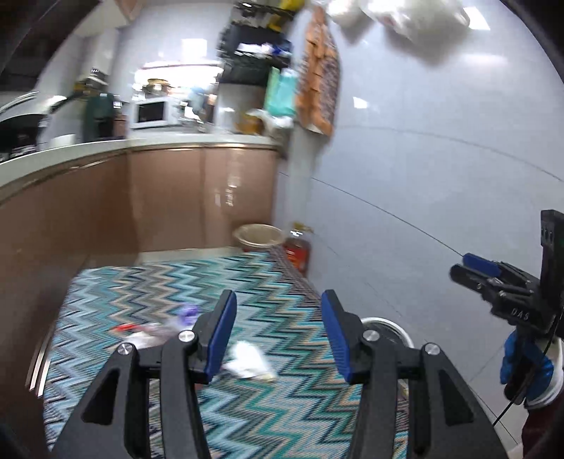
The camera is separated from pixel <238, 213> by 1.339 m.
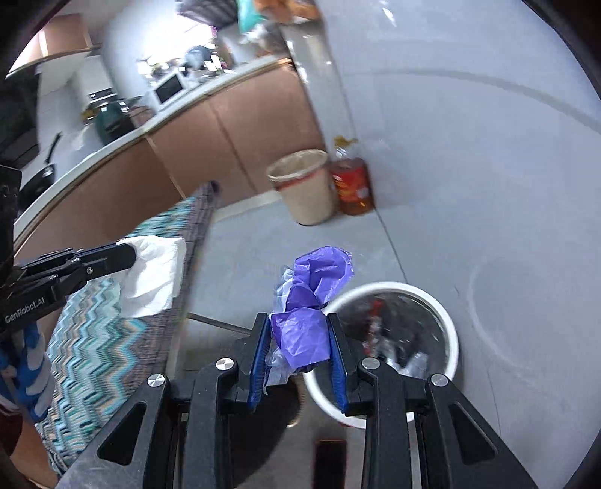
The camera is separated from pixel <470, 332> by 0.265 m.
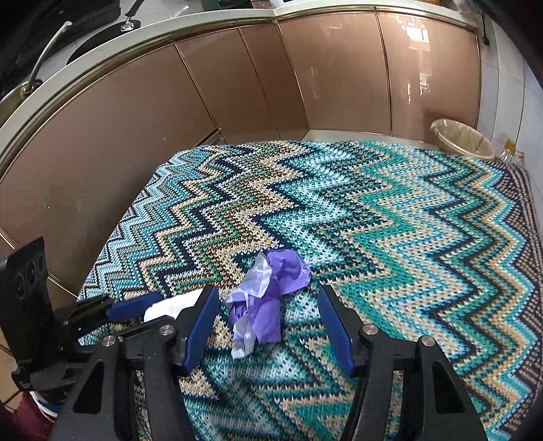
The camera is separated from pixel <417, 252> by 0.125 m.
